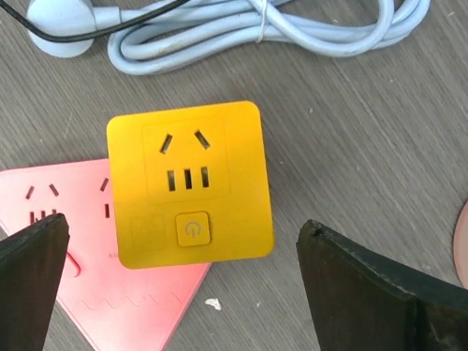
**Which is horizontally closer to the image's right edge, the white plug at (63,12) or the yellow cube socket adapter?**
the yellow cube socket adapter

**Would the left arm have the shorter reach to the white plug, if arms stood at the photo's left and right edges?**
yes

**If you index the photo as a matrix with rows counted from the top, does the white plug sit in an earlier row than the yellow cube socket adapter?**
yes

**After turning the picture upside down, would the yellow cube socket adapter end up nearer the top edge than the white plug?**
yes

